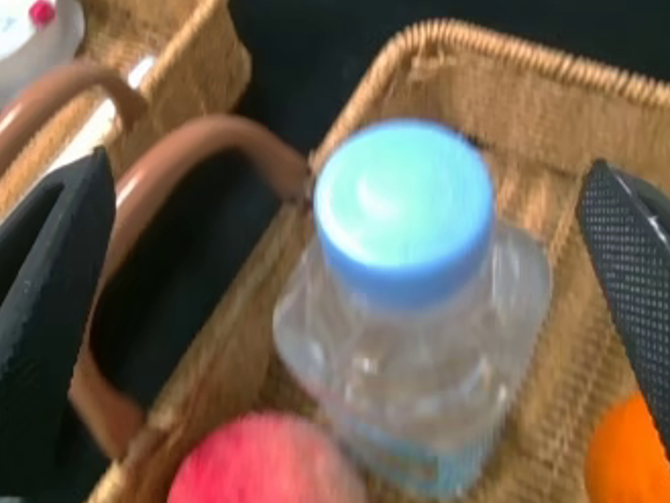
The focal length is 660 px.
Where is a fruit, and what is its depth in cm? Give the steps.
Location: (267, 501)
Edges: (174, 486), (363, 486)
Apparent span = 363 - 174 = 189 px
True span ~ 6.0 cm
Depth = focal length * true span / apparent span = 660 * 6.0 / 189 = 21.0 cm
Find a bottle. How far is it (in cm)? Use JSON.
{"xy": [412, 306], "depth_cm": 12.1}
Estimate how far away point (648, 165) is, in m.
0.278
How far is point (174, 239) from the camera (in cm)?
32.9
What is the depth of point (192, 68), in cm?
31.0
